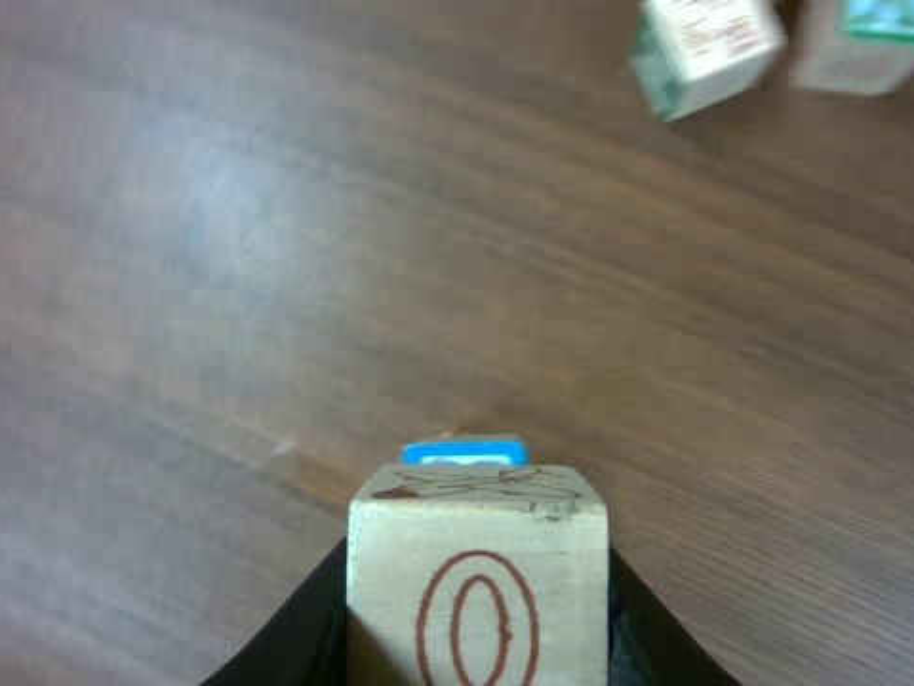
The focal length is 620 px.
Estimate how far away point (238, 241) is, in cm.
22.5
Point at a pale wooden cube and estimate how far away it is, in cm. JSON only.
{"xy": [476, 540], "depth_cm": 7.4}
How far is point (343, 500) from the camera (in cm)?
21.5
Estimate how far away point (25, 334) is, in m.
0.227
